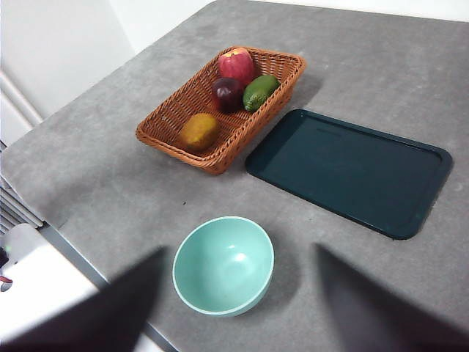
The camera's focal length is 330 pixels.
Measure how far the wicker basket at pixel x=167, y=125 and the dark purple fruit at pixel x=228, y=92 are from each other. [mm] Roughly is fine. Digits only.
125
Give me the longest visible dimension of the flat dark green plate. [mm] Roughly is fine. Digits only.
269
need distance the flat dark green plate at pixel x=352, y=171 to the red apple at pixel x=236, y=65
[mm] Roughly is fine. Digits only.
289
